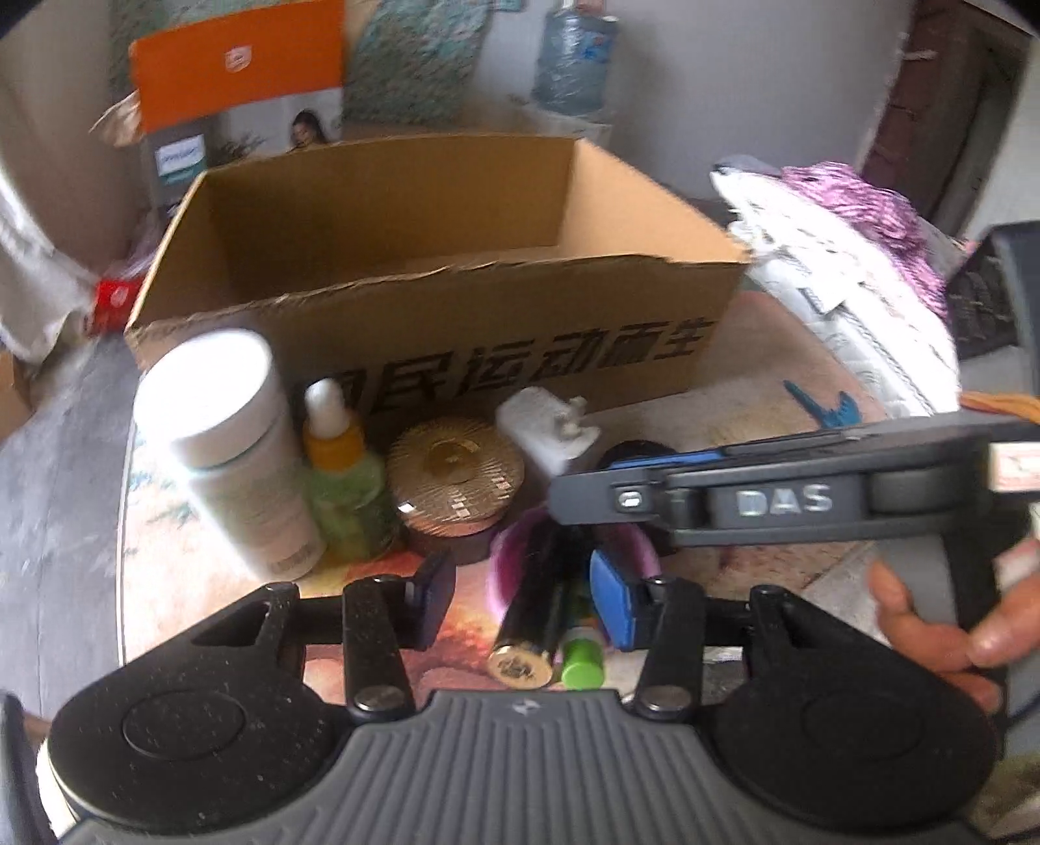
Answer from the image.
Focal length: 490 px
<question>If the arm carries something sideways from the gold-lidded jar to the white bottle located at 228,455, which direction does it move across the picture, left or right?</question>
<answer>left</answer>
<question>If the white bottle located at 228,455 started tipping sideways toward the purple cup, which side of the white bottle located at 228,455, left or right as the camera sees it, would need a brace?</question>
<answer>right</answer>
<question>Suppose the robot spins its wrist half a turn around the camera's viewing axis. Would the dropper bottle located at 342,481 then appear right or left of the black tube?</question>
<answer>right</answer>
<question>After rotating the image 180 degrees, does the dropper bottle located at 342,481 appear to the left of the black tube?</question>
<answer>no</answer>
